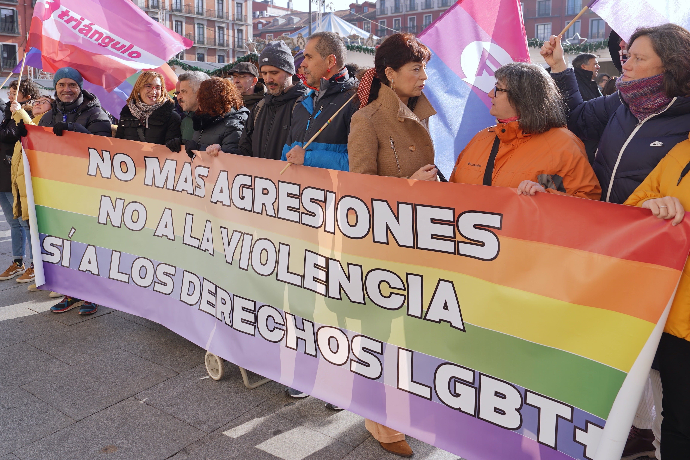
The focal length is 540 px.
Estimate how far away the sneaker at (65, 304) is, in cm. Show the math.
Edges: (51, 311), (79, 299)
True span parallel to the image plane ~ 26.0 cm
Span in the image = sqrt((79 - 51)**2 + (311 - 299)**2) = 30 px
Distance = focal length * true span / span in the image = 540 * 26.0 / 30 = 468.0 cm
